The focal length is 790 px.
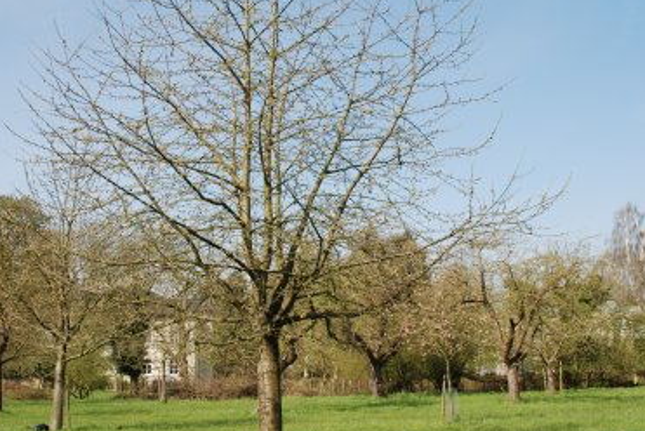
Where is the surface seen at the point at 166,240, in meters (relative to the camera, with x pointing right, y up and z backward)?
(-2.45, -0.39, -12.34)

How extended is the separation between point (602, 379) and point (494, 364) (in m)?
10.6

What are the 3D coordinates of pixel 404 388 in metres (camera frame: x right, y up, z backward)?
(6.10, -12.92, -59.56)

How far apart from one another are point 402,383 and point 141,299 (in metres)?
49.0

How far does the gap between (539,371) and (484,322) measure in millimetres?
25684

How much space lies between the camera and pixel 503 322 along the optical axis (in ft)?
145

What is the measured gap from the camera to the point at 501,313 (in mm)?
44340

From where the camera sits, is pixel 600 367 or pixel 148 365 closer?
pixel 600 367

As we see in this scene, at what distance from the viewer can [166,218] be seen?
11.6m

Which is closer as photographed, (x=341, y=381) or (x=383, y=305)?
(x=383, y=305)

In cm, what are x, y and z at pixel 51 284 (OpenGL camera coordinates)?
(-752, -190, -2185)

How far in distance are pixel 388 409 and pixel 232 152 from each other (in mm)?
24394

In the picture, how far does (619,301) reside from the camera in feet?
223

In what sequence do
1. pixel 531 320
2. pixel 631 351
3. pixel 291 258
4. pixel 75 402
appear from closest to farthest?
pixel 291 258
pixel 531 320
pixel 75 402
pixel 631 351

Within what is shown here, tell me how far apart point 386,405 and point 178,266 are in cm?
2734

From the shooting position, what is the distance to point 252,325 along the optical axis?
12.8 m

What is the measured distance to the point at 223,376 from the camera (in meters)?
64.3

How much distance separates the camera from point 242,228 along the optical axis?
12125mm

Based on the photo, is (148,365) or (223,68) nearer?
(223,68)

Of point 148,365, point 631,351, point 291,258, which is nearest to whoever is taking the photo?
point 291,258

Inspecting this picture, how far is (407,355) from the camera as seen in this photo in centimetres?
5664

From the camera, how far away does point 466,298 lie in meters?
39.4

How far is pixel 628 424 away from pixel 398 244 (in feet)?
43.2
